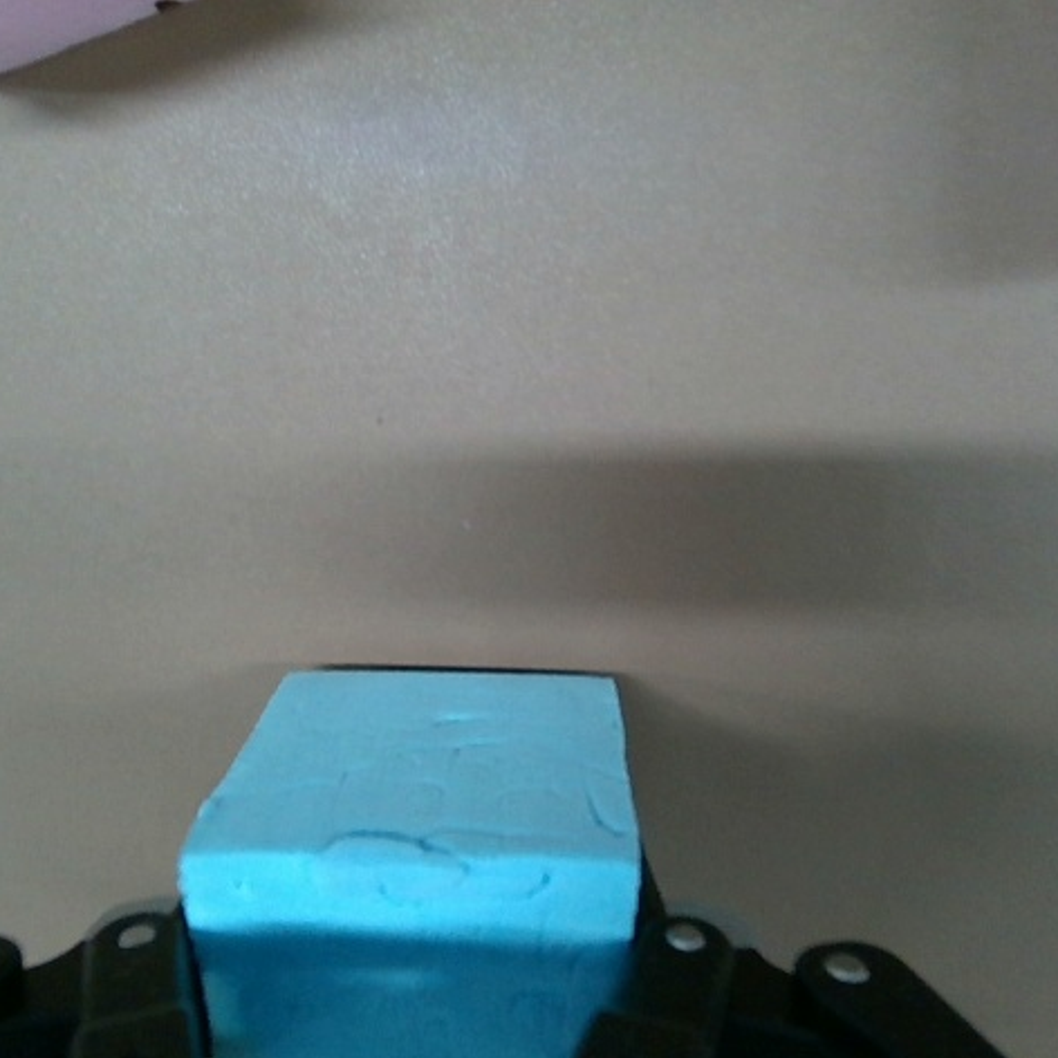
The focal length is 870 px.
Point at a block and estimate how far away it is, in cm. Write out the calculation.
Location: (413, 855)
Edge pixels: (180, 871), (639, 871)
Size in the image = 639 − 180 = 459 px
Actual size ≈ 6.0 cm
Distance = focal length × actual size / size in the image = 870 × 6.0 / 459 = 11.4 cm
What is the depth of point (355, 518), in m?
0.18
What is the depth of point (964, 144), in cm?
15.2
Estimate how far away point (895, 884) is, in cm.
18.1
